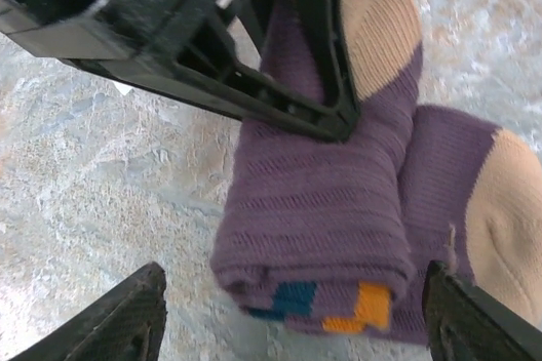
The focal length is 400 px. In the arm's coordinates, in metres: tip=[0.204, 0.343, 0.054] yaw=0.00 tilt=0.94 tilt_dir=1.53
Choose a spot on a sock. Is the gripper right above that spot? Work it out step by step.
Sock: at (310, 245)
Spot straight below the gripper: (292, 290)
Offset right in the picture ≈ 0.004 m
Offset up in the picture ≈ 0.011 m
Picture right, in the arm's axes = (cos(yaw), sin(yaw)) = (cos(0.00), sin(0.00)) = (1.000, 0.000)
Picture up, in the arm's axes = (-sin(yaw), cos(yaw)) = (0.000, 1.000)
Move = offset right * picture right + offset up * picture up = 0.004 * (1.000, 0.000) + 0.011 * (0.000, 1.000) = (0.004, 0.011) m
New position = tip + move = (0.204, 0.343) + (0.004, 0.011) = (0.208, 0.354) m
Length of the move = sqrt(0.004^2 + 0.011^2) = 0.012 m
Lined up (within 0.02 m)? 0.012 < 0.02, so yes
